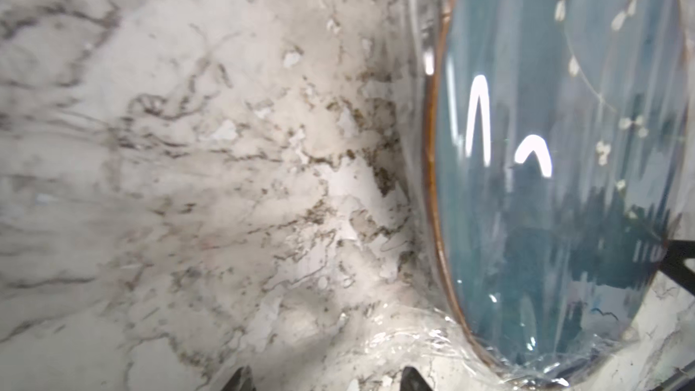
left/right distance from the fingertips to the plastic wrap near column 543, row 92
Maybe 96 mm to the right.
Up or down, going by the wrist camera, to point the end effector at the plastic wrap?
It's up.
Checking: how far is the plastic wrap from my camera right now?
About 116 mm.
